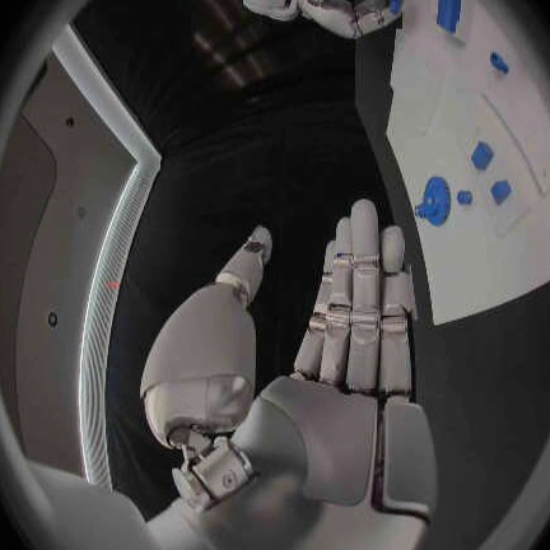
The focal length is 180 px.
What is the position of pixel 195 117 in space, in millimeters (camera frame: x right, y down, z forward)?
(-712, -1106, 1215)

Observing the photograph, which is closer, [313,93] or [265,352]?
[265,352]

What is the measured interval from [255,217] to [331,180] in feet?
1.350

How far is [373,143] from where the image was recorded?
1.517ft

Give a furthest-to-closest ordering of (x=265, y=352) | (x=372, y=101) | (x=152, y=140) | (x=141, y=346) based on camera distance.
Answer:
(x=152, y=140)
(x=141, y=346)
(x=265, y=352)
(x=372, y=101)

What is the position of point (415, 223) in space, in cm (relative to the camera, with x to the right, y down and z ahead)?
(29.0, -8.9, 28.4)

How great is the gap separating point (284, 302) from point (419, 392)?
53.7 cm

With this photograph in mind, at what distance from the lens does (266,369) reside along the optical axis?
2.175 ft

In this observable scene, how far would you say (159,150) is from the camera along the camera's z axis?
144.2cm

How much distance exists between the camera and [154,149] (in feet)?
4.592

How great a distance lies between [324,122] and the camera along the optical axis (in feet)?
3.028

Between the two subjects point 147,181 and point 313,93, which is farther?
point 147,181

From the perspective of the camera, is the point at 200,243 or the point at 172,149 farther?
the point at 172,149

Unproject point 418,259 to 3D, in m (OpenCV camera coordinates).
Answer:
(0.299, -0.029, 0.289)

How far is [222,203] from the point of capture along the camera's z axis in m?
0.977

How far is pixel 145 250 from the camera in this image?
3.772 ft

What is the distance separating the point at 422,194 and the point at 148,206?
6.064 ft

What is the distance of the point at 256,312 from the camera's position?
2.397 feet

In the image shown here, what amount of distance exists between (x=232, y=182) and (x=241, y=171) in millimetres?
80

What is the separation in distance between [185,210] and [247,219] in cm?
53.4

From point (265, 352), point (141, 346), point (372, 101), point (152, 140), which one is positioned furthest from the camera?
point (152, 140)

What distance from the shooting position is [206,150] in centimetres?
121.7

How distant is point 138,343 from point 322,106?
1813 millimetres
